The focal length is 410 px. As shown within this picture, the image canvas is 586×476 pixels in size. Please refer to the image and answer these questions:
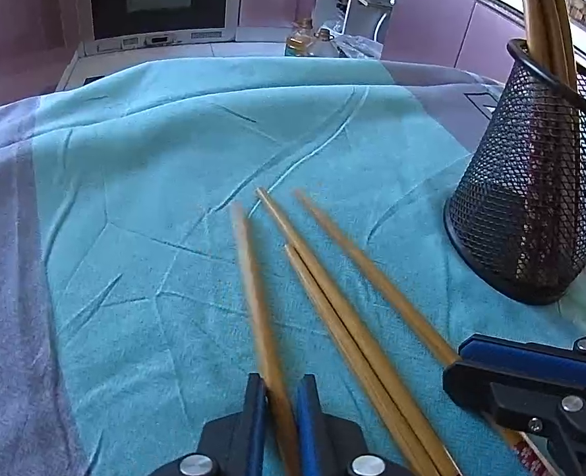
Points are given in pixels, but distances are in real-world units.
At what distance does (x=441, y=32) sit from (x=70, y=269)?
46.09 inches

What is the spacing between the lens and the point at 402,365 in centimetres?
13.6

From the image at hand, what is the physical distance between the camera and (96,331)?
12.7cm

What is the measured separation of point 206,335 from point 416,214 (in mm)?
117

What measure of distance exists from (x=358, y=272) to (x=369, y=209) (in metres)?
0.04

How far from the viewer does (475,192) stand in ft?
0.56

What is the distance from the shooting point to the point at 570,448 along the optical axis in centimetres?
7.8

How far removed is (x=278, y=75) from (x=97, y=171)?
138 millimetres

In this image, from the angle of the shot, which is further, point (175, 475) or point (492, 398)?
point (492, 398)

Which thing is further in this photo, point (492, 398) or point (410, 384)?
point (410, 384)

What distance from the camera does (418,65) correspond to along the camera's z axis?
320 mm

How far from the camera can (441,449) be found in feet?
0.37

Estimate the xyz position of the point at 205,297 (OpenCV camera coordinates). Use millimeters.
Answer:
(-32, 21, 144)

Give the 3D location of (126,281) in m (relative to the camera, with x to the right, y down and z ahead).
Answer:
(-0.062, 0.015, 0.143)

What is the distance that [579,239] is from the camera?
0.476 feet

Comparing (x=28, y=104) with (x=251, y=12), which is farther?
(x=251, y=12)

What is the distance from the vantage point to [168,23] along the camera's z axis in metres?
2.02

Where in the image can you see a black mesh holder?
[552,202]
